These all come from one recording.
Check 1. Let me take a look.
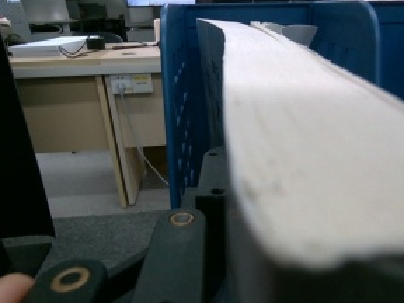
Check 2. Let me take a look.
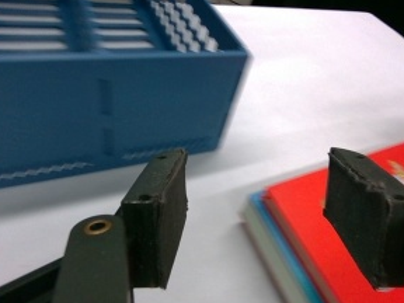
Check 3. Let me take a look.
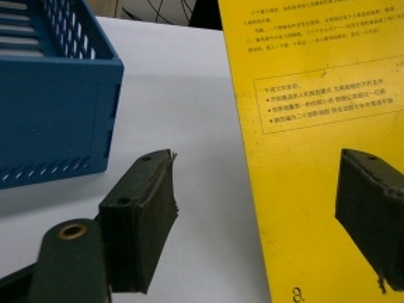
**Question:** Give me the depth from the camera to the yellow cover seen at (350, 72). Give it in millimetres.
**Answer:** 181

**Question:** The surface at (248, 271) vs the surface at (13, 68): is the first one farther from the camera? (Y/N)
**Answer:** Y

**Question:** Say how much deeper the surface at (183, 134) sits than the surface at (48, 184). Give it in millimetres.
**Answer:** 81

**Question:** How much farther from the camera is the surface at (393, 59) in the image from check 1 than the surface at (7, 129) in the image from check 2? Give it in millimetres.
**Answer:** 32

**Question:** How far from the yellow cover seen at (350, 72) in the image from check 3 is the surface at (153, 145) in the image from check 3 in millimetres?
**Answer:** 162

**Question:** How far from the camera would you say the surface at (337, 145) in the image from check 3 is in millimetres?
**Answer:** 184

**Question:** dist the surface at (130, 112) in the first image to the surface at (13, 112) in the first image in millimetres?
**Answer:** 456

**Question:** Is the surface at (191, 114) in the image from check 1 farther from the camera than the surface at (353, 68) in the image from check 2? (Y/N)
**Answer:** N

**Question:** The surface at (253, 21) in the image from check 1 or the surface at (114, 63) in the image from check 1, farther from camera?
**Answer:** surface at (114, 63) in the image from check 1

